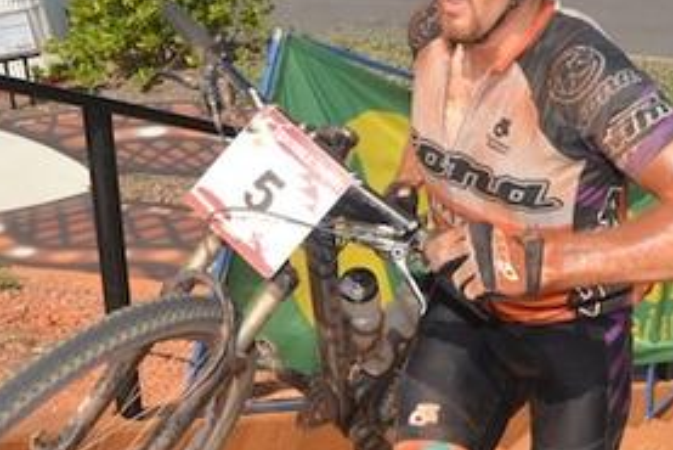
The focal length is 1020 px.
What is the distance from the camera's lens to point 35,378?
2.41 m

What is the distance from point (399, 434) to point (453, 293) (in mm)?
486

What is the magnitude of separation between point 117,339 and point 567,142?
132 centimetres

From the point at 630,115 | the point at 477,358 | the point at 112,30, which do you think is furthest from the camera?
the point at 112,30

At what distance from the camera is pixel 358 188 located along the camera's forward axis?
2908mm

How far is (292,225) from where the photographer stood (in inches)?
112

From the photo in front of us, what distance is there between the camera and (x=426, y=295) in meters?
3.36

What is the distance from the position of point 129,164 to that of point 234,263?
36.2ft

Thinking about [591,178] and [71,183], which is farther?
[71,183]

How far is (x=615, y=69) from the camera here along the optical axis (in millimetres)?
2743

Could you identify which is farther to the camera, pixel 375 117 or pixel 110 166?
pixel 375 117

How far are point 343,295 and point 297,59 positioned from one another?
88.2 inches

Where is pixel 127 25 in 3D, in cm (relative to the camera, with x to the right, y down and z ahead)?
(-359, -342, 1740)

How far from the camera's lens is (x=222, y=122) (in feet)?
10.2

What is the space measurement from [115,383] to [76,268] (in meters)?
8.18

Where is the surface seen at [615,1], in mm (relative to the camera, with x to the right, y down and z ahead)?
(7301, -5848, 26681)

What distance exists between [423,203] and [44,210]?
8.91 meters

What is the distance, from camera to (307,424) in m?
3.29

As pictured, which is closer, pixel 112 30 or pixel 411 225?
pixel 411 225

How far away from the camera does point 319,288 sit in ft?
10.3

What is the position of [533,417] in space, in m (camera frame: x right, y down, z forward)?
(0.62, 0.61, 3.25)

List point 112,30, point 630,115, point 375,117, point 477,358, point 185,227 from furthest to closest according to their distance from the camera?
1. point 112,30
2. point 185,227
3. point 375,117
4. point 477,358
5. point 630,115

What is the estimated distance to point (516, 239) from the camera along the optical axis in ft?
8.47
